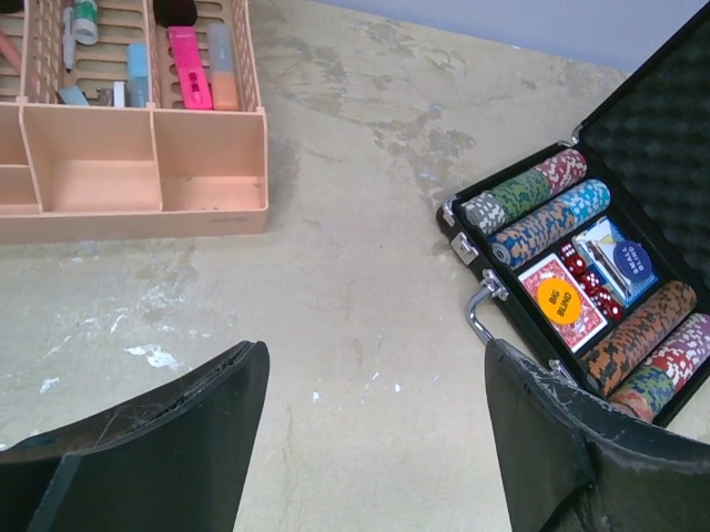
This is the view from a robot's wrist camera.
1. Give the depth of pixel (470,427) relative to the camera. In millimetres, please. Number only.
412
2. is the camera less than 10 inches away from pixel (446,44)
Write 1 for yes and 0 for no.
0
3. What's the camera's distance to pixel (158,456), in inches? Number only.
3.3
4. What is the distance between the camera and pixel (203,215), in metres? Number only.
0.402
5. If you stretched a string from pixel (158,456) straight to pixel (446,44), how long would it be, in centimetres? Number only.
64.1
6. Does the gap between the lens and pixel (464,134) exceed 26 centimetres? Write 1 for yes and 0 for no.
1
